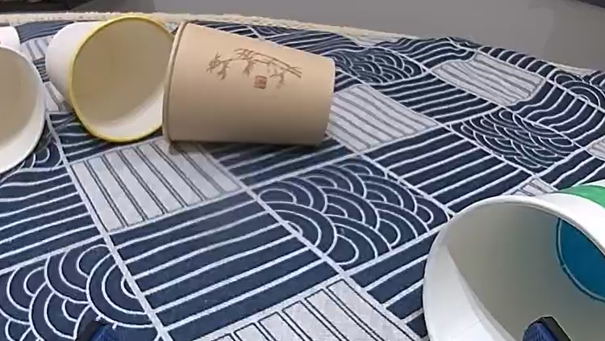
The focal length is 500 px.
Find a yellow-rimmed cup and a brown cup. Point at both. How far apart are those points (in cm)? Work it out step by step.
Yellow-rimmed cup: pixel (112, 65), depth ≈ 26.1 cm
Brown cup: pixel (233, 86), depth ≈ 24.5 cm
Gap in the image plane ≈ 7.7 cm
Depth gap = 26.1 - 24.5 = 1.6 cm
Straight-line distance = √(gap in the image plane² + depth gap²) = √(7.7² + 1.6²) = 7.9 cm
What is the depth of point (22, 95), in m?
0.245
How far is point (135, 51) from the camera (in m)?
0.266
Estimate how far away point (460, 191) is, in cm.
25.6
